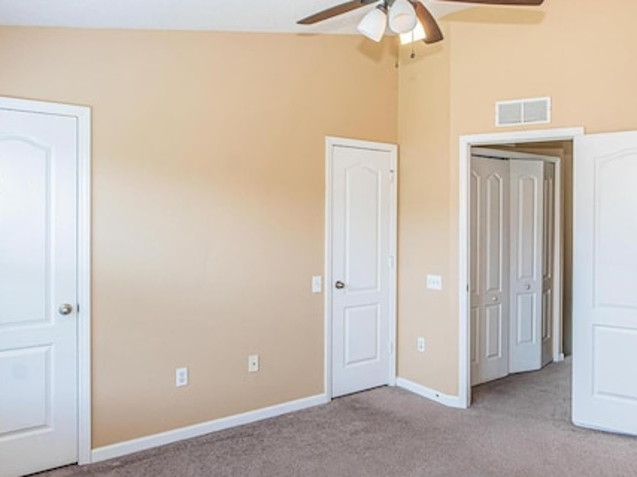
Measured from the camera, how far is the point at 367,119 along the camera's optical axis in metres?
4.60

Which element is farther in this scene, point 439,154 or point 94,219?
point 439,154

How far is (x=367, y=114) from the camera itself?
460cm

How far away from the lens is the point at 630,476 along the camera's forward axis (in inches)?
118

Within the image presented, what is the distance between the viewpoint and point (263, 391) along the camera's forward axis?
415 centimetres

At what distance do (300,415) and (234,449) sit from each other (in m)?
0.71

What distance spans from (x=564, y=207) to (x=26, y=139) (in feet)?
16.2

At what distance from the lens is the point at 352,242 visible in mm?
4581

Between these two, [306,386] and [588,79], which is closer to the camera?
[588,79]

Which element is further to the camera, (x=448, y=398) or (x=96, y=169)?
(x=448, y=398)

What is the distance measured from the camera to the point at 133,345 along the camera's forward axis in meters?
3.62

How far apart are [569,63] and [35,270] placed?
12.2 feet

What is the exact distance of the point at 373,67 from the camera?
4.62 metres

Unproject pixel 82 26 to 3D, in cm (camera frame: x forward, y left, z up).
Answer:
(333, 141, 128)

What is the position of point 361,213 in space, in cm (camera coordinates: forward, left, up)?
(462, -38, 21)

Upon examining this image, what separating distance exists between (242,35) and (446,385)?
3.13 m

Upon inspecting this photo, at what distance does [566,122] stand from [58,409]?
12.4 feet

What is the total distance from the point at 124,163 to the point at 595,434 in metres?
3.60

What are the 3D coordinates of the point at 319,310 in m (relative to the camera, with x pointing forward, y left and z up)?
(4.43, -0.02, -0.58)

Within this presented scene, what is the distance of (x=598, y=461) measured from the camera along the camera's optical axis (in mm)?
3210

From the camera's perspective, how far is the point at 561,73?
367 cm
